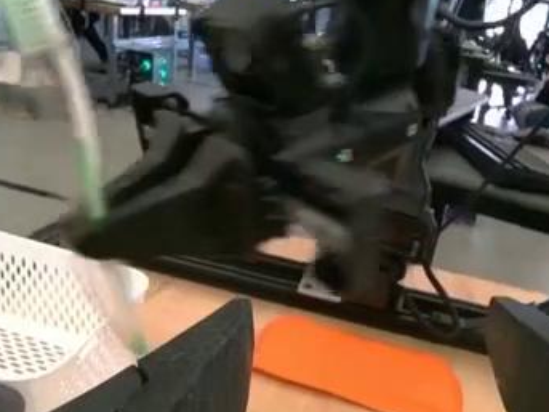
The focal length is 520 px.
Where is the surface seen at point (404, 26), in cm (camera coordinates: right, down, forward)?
(6.5, -9.0, 25.8)

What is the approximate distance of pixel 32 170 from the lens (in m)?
3.139

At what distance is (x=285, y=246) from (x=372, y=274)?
1.532 feet

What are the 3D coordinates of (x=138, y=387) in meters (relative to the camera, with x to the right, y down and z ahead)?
(-0.018, 0.024, 0.069)

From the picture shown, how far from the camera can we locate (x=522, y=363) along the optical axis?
3.37 inches

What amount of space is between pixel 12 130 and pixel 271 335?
3.784 metres

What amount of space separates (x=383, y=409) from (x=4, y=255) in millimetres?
358

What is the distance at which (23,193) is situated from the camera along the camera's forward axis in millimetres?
2849

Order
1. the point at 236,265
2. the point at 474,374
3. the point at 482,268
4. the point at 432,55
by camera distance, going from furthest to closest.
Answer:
1. the point at 482,268
2. the point at 236,265
3. the point at 474,374
4. the point at 432,55

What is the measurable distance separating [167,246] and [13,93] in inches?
181.79

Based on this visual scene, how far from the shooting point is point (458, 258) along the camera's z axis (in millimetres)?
2602

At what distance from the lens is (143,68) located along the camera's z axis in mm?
4820

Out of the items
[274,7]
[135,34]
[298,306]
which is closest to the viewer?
[274,7]

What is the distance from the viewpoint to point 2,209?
2.637 m

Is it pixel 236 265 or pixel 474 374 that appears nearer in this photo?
pixel 474 374

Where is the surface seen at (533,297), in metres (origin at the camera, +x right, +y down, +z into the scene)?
(0.330, 0.116, 0.628)

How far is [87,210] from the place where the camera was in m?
0.219

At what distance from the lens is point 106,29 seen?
15.664 feet

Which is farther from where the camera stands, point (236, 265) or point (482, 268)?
point (482, 268)

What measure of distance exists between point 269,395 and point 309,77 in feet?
0.977

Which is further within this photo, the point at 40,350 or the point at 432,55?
the point at 40,350

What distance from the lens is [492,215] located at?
2.849ft

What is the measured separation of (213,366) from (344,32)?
0.218 meters
